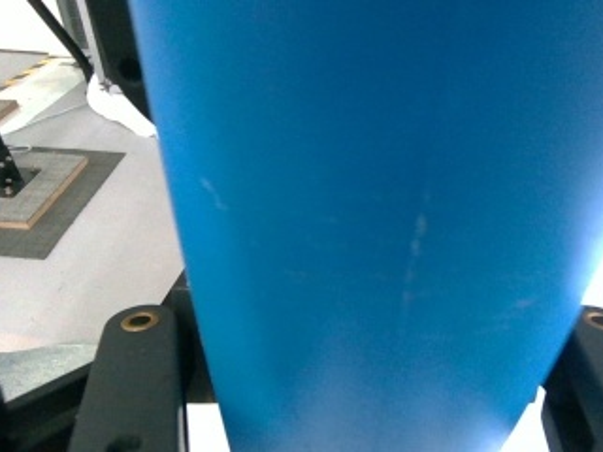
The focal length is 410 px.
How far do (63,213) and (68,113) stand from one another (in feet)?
2.704

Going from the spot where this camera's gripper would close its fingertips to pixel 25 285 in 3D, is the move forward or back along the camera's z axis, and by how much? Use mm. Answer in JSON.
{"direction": "forward", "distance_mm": 1025}

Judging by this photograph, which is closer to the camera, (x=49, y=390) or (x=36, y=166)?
(x=49, y=390)

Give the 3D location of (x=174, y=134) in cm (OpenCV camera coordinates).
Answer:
(-1.3, -1.0, 4.4)

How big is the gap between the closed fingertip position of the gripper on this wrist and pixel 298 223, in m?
0.069

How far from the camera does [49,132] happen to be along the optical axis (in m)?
1.812

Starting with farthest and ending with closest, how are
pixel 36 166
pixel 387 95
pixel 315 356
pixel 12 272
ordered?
pixel 36 166
pixel 12 272
pixel 315 356
pixel 387 95

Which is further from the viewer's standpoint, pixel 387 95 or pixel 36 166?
pixel 36 166

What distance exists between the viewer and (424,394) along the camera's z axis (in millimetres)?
62

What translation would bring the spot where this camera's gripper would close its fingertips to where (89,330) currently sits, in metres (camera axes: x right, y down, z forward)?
(-0.544, 0.257, 0.922)

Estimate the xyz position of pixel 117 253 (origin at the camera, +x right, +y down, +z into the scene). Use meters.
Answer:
(-0.558, 0.083, 1.251)

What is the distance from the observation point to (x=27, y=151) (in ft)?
5.375

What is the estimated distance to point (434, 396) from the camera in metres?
0.062

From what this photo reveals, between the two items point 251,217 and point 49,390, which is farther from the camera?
point 49,390

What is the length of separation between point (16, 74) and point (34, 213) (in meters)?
1.454

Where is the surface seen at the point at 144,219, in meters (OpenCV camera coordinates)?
(-0.528, -0.022, 1.383)

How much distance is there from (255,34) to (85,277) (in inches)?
51.13

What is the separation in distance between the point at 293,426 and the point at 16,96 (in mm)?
2568

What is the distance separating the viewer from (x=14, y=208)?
136.8 cm

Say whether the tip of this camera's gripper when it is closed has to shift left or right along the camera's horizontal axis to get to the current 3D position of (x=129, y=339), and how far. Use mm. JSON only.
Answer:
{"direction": "left", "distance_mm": 41}

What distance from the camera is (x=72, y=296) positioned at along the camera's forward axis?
1.113 metres

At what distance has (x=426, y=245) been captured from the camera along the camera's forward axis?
1.76 inches

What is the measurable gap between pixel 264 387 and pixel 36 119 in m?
2.265

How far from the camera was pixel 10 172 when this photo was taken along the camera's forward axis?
1.435m

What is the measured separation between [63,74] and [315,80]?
281.5 centimetres

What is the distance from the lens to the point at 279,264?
4.8 centimetres

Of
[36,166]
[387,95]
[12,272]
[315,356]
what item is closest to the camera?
[387,95]
